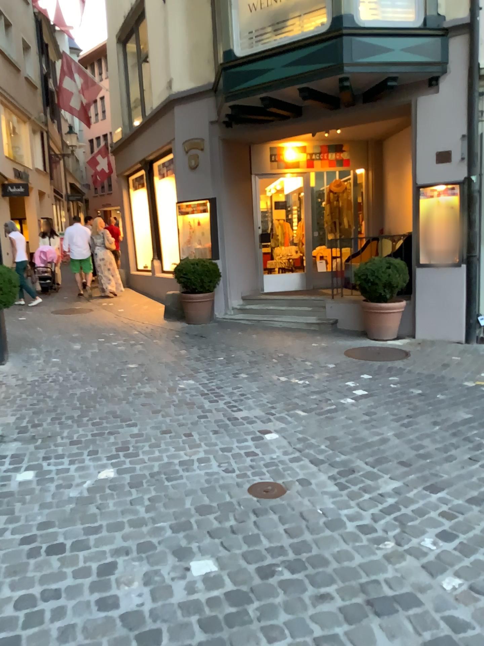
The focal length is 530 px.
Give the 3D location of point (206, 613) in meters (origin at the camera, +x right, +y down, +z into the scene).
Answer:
(-0.12, 1.06, 1.91)

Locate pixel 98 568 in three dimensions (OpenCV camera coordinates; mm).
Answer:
(-585, 1032, 2189)

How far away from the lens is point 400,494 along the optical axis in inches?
109

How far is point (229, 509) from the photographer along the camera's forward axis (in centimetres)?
266

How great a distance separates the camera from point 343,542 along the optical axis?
2336mm

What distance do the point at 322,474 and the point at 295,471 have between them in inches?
6.3

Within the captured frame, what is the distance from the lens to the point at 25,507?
2.69m

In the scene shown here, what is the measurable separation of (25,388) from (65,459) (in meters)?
1.81

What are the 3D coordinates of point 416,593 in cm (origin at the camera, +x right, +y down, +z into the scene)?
(65, 103, 199)

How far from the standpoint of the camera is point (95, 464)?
10.5ft

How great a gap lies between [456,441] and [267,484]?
1.35 metres

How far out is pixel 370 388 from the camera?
4.62m

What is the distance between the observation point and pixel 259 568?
2.17m

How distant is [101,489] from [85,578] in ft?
2.53

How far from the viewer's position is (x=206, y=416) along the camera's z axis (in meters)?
4.05

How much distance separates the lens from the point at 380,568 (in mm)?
2148
